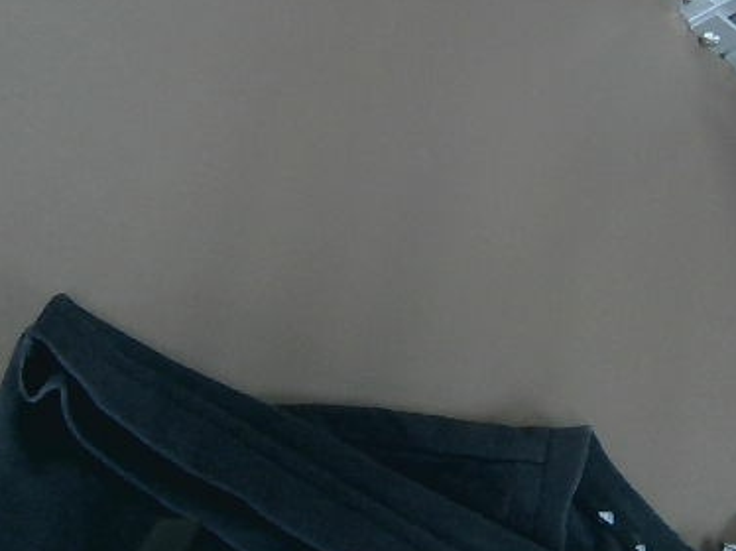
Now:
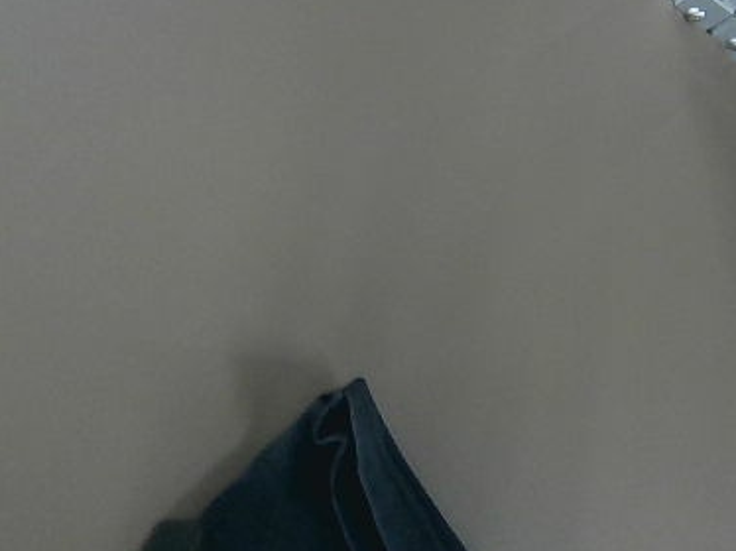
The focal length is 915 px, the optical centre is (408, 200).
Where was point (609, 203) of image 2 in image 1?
[631, 232]
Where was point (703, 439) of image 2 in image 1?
[725, 472]
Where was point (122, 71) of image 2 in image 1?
[153, 102]
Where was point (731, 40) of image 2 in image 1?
out of view
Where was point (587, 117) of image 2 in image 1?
[608, 144]
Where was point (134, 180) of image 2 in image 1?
[168, 217]
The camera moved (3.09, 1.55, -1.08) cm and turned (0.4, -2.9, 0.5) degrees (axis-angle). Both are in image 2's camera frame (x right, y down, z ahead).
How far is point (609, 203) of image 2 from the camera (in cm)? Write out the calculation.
Same point in image 1: (631, 232)
Lens distortion: small
With the camera's turn undone = (631, 232) rotated by (-0.4, 2.9, -0.5) degrees = (681, 237)
Shift in x = 681 - 609 = 72 px
Pixels from centre = 681 - 408 = 273 px
Depth = (focal length * move right - pixels from centre * move ahead) / shift = (915 * 3.09 - 273 * (-1.08)) / 72 = (2827.35 - (-294.84)) / 72 = 3122.19 / 72 = 43.4 cm
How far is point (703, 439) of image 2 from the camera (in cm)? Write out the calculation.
Same point in image 1: (725, 472)
Lens distortion: small
With the camera's turn undone = (725, 472) rotated by (-0.4, 2.9, -0.5) degrees = (781, 481)
Shift in x = 781 - 703 = 78 px
Pixels from centre = 781 - 408 = 373 px
Depth = (focal length * move right - pixels from centre * move ahead) / shift = (915 * 3.09 - 373 * (-1.08)) / 78 = (2827.35 - (-402.84)) / 78 = 3230.19 / 78 = 41.4 cm
